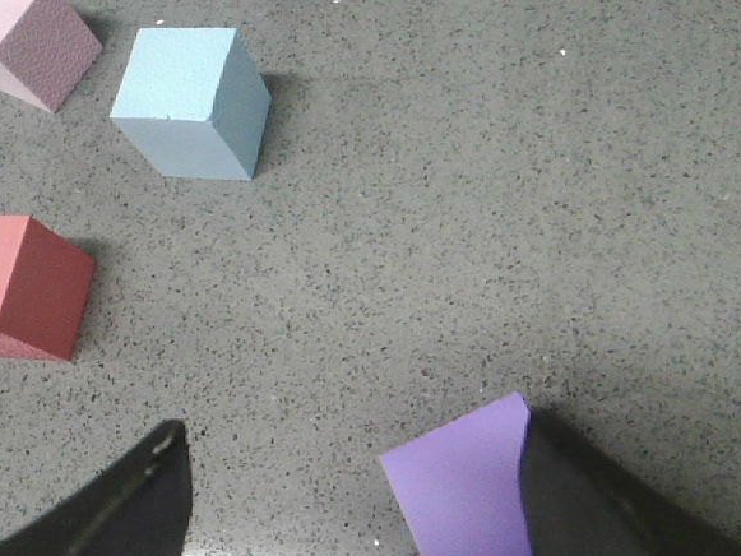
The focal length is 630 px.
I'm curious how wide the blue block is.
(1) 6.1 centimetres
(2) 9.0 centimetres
2
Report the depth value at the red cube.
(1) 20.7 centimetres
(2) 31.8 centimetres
2
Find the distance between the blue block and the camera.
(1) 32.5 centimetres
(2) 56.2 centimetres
1
